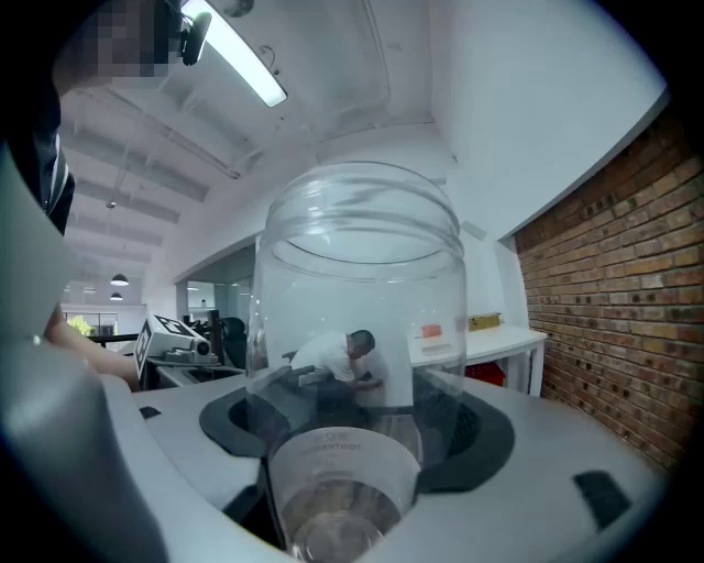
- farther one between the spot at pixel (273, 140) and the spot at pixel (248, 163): The spot at pixel (248, 163)
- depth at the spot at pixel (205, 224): 2.3 metres
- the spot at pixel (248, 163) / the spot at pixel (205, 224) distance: 1.3 metres
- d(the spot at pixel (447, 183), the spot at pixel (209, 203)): 3.7 metres
